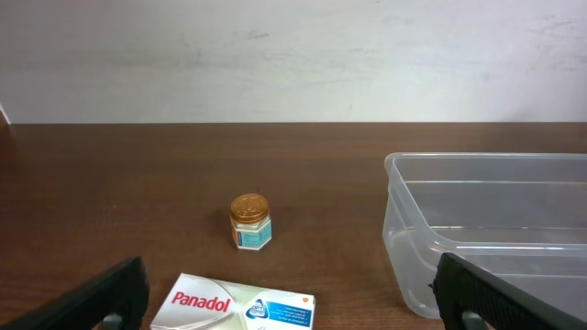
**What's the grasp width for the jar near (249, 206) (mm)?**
around 41 mm

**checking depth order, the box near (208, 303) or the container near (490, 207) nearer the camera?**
the box

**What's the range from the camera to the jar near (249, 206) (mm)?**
around 309 mm

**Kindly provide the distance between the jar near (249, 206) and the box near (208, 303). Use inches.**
around 4.0 in

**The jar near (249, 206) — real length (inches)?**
around 2.4 in

